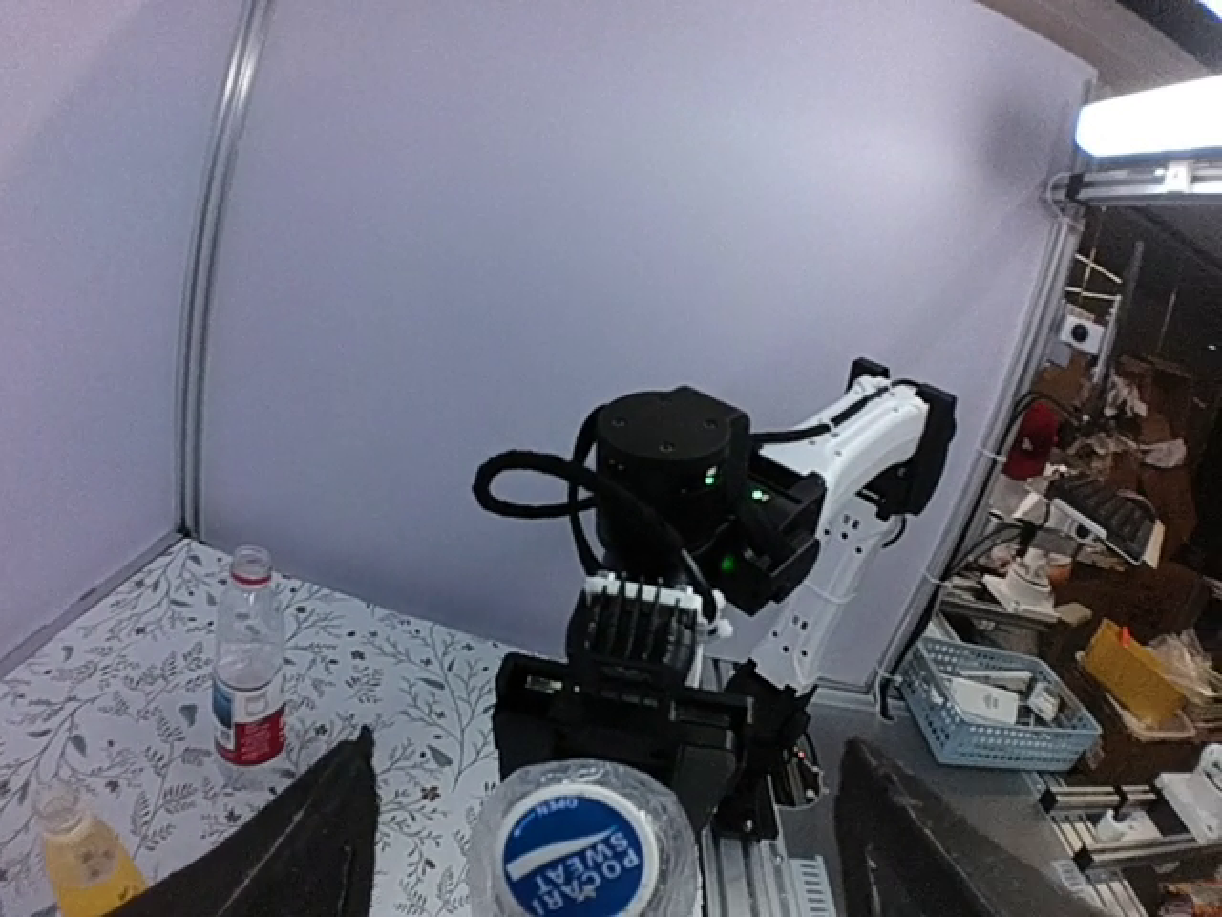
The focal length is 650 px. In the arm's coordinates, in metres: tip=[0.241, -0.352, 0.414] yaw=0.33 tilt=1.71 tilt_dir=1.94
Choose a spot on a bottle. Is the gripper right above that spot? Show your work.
Bottle: pixel (249, 677)
Spot straight below the gripper: (585, 834)
Offset right in the picture ≈ -0.206 m
Offset up in the picture ≈ 0.277 m
Picture right, in the arm's axes = (cos(yaw), sin(yaw)) = (cos(0.33), sin(0.33)) = (0.946, 0.324)
Picture up, in the arm's axes = (-sin(yaw), cos(yaw)) = (-0.324, 0.946)
Move = offset right · picture right + offset up · picture up = -0.206 · (0.946, 0.324) + 0.277 · (-0.324, 0.946) = (-0.285, 0.195) m
New position = tip + move = (0.241, -0.352) + (-0.285, 0.195) = (-0.044, -0.157) m
Length of the move = √((-0.285)² + 0.195²) = 0.345 m
Lined up (within 0.02 m)? 0.345 ≥ 0.02, so no
